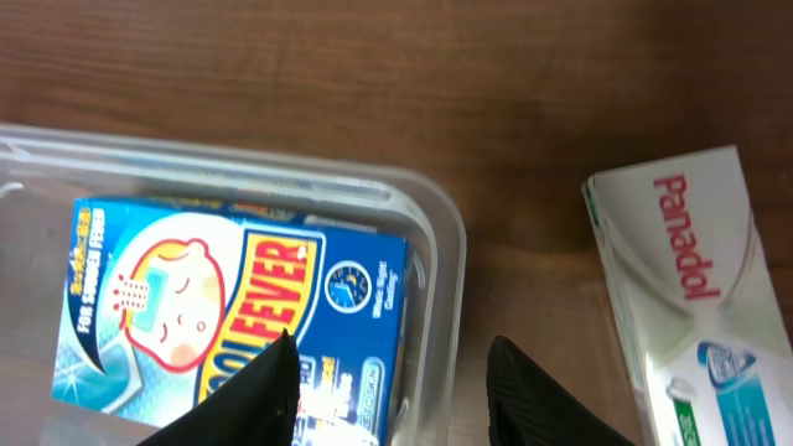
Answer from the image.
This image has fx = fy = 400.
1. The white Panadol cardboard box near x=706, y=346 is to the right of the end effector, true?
Yes
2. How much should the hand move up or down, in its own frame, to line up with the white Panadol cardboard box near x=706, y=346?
32 millimeters down
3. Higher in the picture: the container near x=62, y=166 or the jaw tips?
The container near x=62, y=166
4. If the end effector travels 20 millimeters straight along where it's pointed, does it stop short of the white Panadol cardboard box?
Yes
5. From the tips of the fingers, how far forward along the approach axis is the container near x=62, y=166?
163 millimeters
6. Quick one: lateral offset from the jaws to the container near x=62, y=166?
204 millimeters left
